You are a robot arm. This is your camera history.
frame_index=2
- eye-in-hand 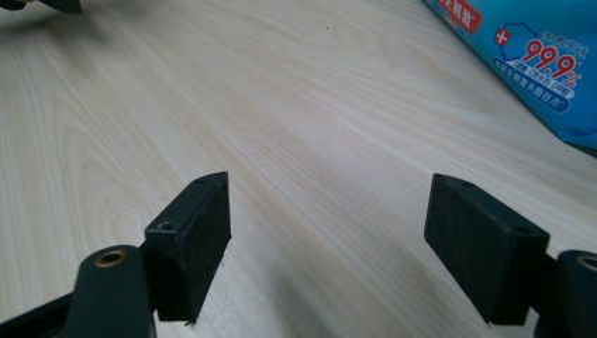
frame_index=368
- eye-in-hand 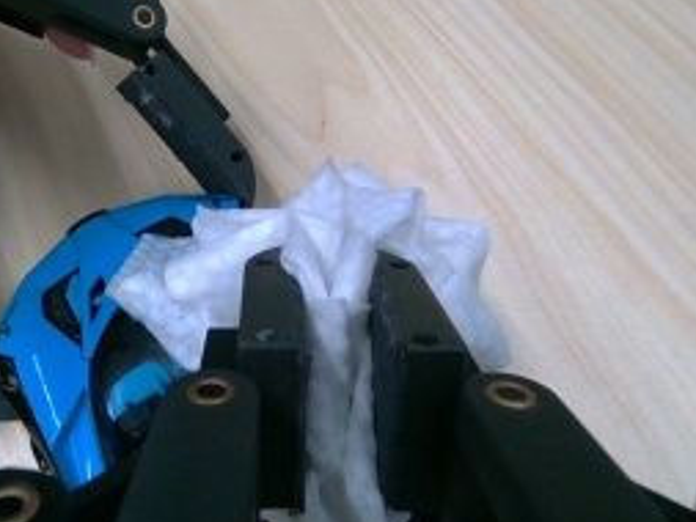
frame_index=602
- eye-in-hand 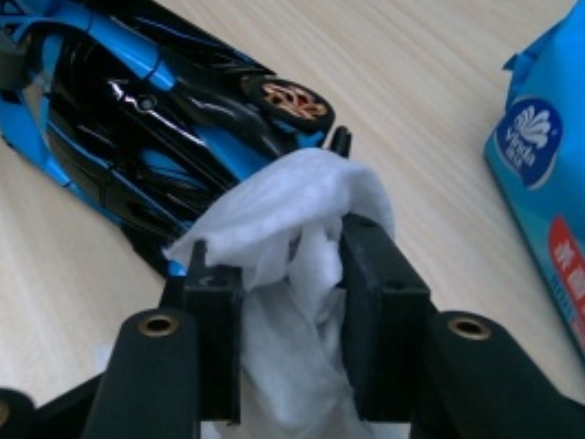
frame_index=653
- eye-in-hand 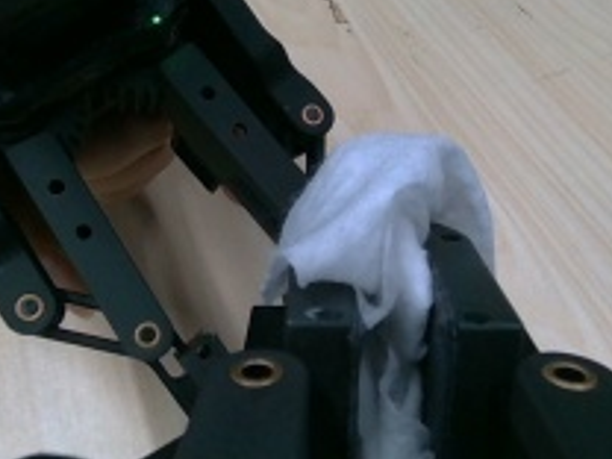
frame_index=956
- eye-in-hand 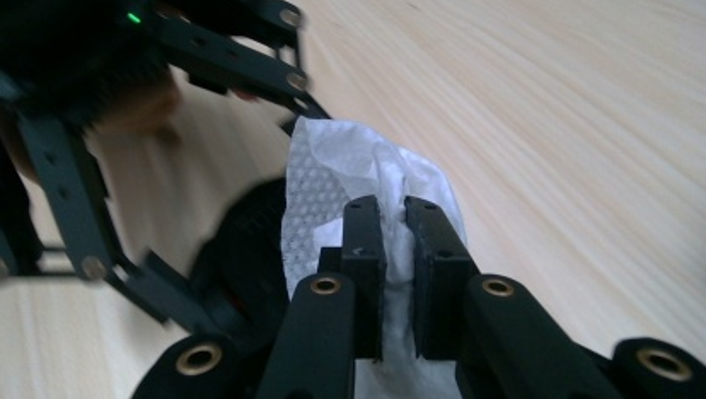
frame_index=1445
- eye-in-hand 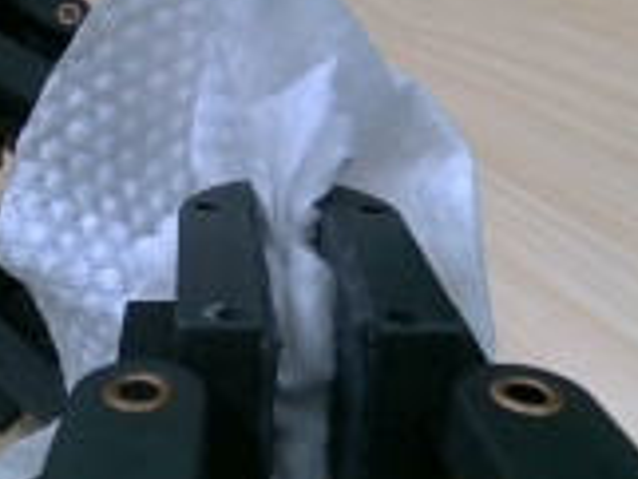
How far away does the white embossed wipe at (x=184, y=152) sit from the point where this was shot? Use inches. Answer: It's roughly 4.9 in from the lens.
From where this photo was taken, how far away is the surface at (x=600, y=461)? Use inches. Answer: Close to 2.5 in.
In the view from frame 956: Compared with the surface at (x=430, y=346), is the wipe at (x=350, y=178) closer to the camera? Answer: no
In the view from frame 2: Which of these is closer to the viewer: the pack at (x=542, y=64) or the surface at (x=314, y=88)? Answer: The nearer one is the pack at (x=542, y=64).
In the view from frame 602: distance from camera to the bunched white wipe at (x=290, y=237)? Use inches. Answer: The depth is 3.4 in.
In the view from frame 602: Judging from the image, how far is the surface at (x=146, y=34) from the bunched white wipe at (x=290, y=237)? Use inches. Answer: Best guess: 3.0 in.
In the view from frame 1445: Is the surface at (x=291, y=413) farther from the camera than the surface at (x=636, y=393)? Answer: no
